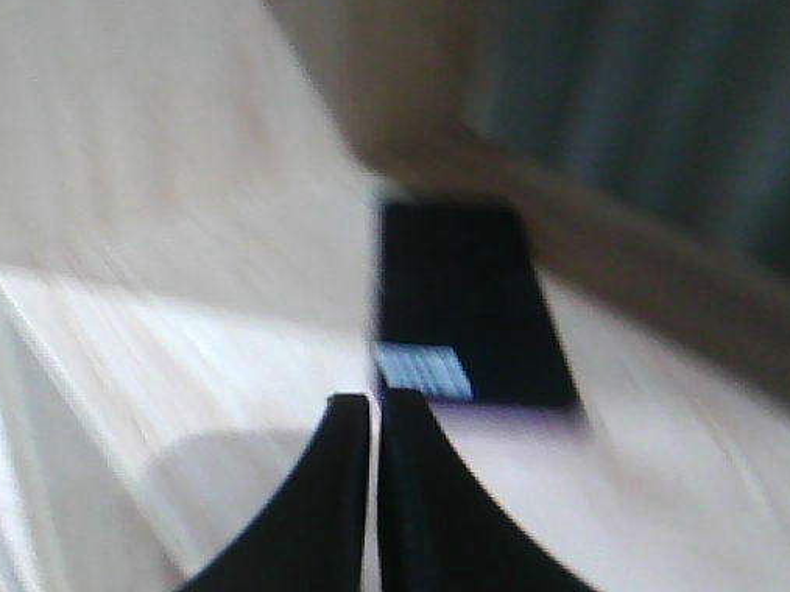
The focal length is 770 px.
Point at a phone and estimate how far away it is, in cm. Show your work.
Position in the image: (469, 298)
Endpoints: (377, 300), (547, 308)
Apparent size = √((547 - 377)² + (308 - 300)²) = 170 px
Physical size ≈ 7.3 cm
Depth = focal length · physical size / apparent size = 770 · 7.3 / 170 = 33.1 cm
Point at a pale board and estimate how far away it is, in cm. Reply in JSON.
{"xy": [189, 298], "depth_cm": 32.7}
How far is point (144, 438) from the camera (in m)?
0.258
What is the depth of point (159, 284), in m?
0.335
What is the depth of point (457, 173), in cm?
46.0
